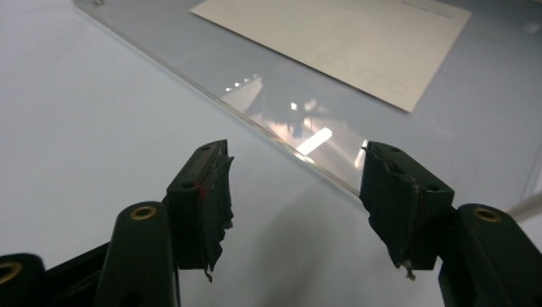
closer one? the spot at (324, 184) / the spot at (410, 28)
The nearer one is the spot at (324, 184).
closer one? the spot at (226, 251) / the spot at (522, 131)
The nearer one is the spot at (226, 251).
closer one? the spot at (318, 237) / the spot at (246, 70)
The nearer one is the spot at (318, 237).
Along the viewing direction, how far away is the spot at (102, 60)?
The camera is 0.195 m from the spot at (102, 60).
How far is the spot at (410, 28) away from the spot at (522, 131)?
~0.107 m
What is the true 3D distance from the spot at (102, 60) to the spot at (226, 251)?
approx 0.164 m
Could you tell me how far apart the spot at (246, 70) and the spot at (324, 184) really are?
My estimate is 0.096 m.
